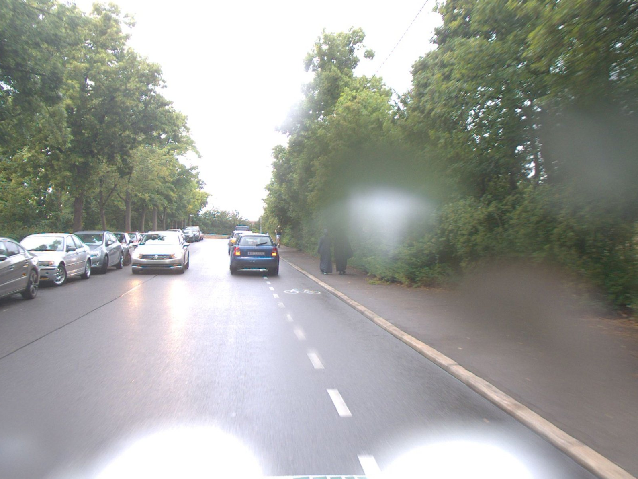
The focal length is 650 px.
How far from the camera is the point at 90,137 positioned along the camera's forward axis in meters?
33.3

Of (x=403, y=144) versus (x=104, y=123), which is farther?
(x=104, y=123)

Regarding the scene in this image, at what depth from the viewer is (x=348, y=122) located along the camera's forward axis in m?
25.6

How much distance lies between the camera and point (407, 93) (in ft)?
71.0

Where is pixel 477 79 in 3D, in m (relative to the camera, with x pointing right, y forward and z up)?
(3.28, 13.45, 3.15)

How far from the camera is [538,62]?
9019mm

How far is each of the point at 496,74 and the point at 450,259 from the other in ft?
22.4

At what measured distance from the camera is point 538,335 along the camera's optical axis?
971cm

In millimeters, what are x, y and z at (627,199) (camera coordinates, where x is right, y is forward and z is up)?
(6739, 14251, 827)

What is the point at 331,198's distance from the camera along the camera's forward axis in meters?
26.4

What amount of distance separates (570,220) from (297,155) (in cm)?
2220

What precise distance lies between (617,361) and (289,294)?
968 centimetres

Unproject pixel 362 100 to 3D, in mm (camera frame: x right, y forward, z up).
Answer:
(1636, 24514, 5005)

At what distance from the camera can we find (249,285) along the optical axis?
18.6 meters

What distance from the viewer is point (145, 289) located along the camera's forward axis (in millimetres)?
16545

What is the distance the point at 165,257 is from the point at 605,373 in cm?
1816

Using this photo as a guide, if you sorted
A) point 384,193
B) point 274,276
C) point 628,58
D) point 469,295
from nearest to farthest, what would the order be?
point 628,58, point 469,295, point 384,193, point 274,276

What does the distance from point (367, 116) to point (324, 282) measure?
936 cm

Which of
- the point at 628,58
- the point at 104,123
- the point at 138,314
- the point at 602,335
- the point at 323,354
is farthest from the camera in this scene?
the point at 104,123

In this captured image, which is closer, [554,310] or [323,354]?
[323,354]

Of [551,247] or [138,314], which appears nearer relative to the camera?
[138,314]

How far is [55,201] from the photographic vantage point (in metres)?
42.8

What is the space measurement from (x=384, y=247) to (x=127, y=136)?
55.7ft
